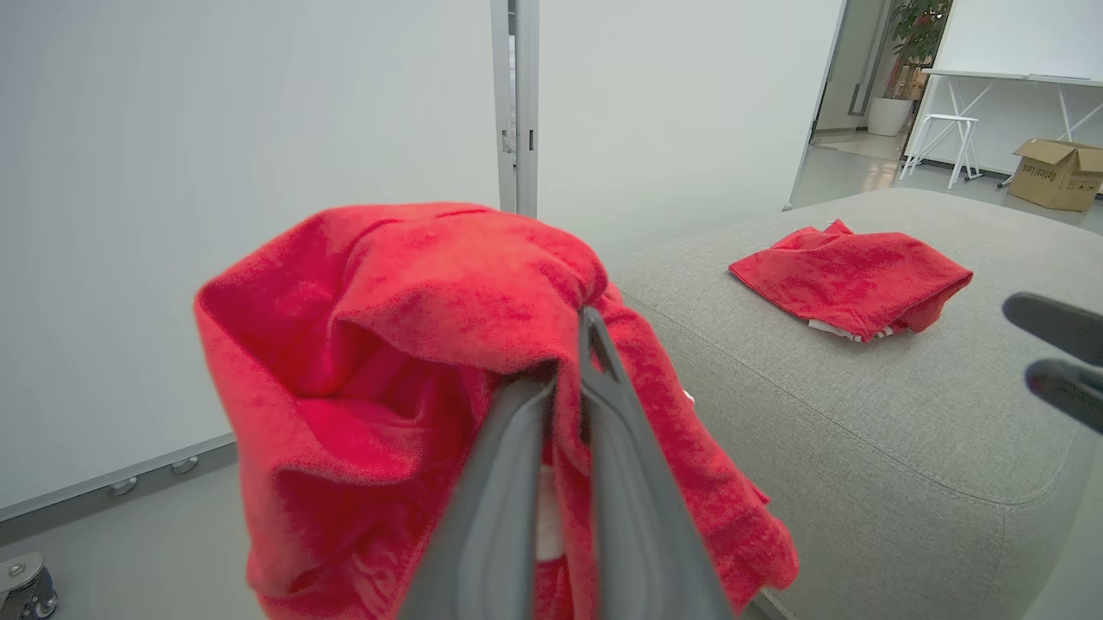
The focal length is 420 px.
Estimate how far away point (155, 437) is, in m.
0.60
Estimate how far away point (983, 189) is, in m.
2.43
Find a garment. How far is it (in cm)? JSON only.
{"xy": [871, 282], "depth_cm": 42.1}
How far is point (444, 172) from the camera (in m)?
0.69
